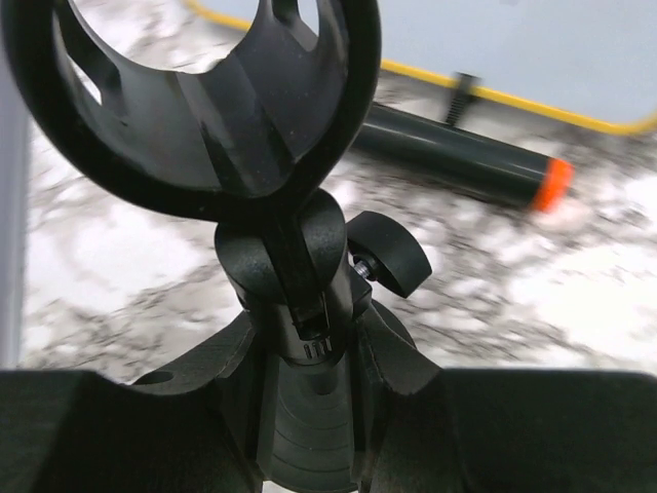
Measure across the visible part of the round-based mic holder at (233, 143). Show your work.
Real size ≈ 4.1 cm
Opposite edges: (32, 112), (365, 112)
Size in pixels = 365 − 32 = 333 px
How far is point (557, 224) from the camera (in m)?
0.251
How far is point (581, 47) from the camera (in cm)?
22.1
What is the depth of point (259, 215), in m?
0.064
